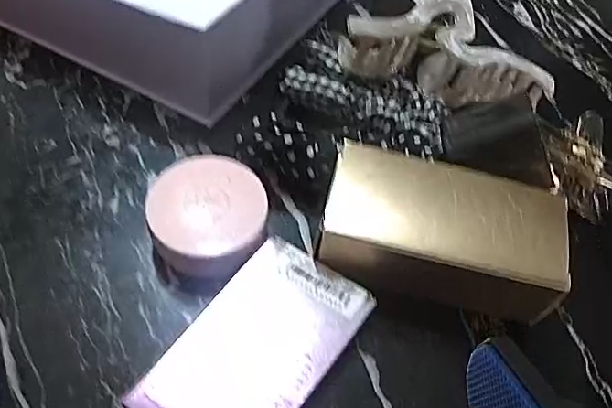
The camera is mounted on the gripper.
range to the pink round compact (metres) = 0.227
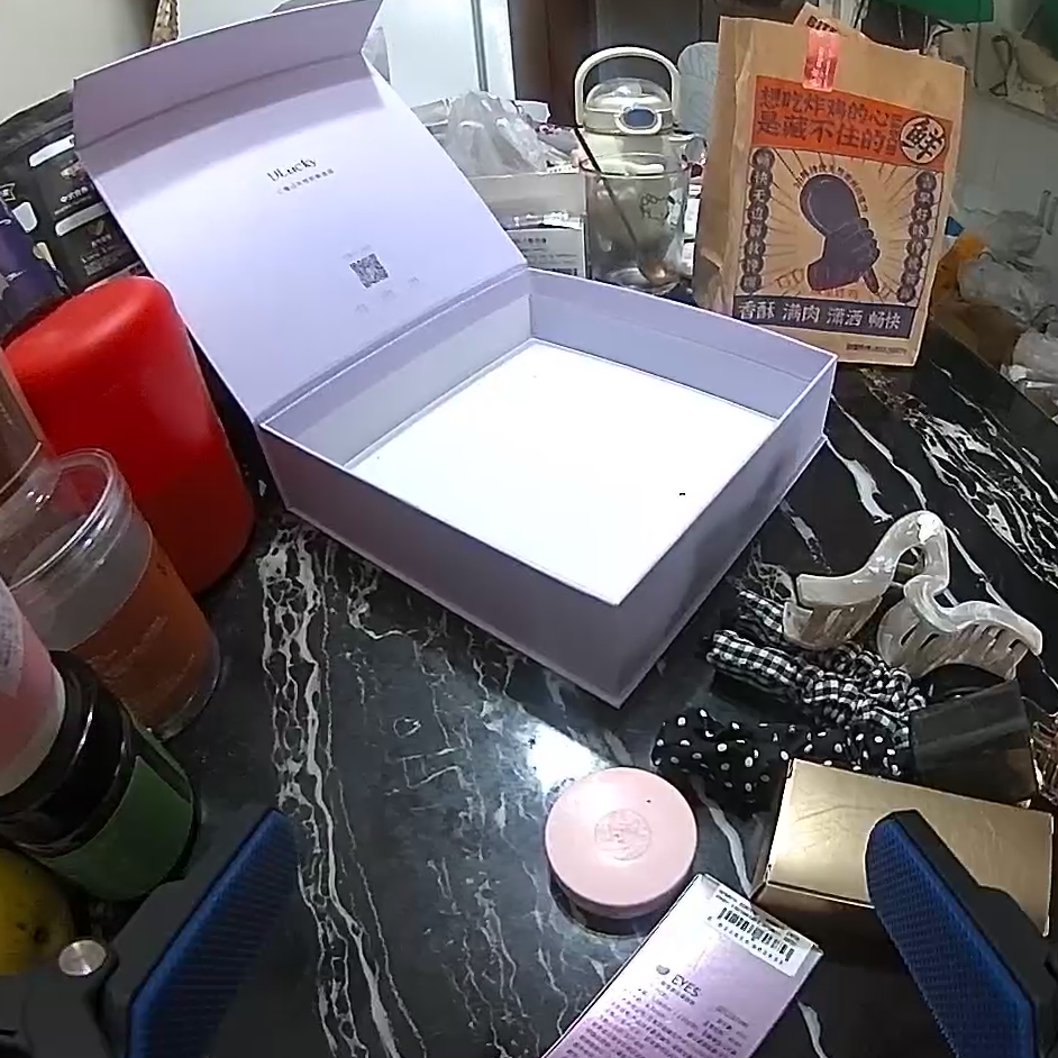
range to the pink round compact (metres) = 0.219
